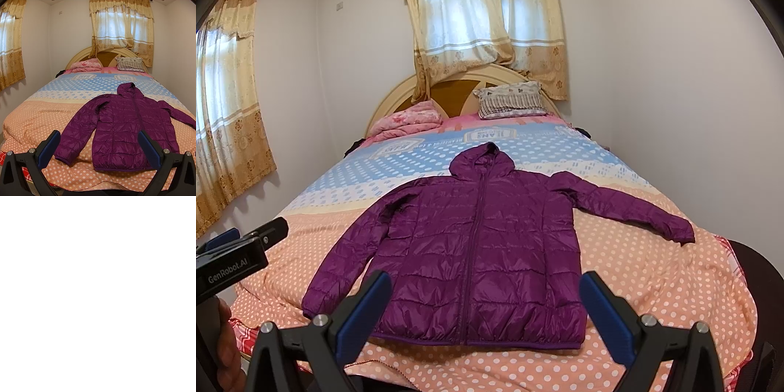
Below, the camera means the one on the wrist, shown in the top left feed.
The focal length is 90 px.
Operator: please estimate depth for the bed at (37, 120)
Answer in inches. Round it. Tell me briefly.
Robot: The camera sees the bed at (37, 120) at a depth of 19in.
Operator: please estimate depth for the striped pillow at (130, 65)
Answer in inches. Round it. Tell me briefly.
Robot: The camera sees the striped pillow at (130, 65) at a depth of 65in.
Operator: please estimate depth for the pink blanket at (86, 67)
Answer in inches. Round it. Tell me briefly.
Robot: The camera sees the pink blanket at (86, 67) at a depth of 62in.
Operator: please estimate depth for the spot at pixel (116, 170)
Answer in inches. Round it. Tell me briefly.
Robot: The camera sees the spot at pixel (116, 170) at a depth of 10in.
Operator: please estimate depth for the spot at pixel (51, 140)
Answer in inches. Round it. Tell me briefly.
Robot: The camera sees the spot at pixel (51, 140) at a depth of 3in.
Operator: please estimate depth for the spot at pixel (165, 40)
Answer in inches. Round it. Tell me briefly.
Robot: The camera sees the spot at pixel (165, 40) at a depth of 54in.
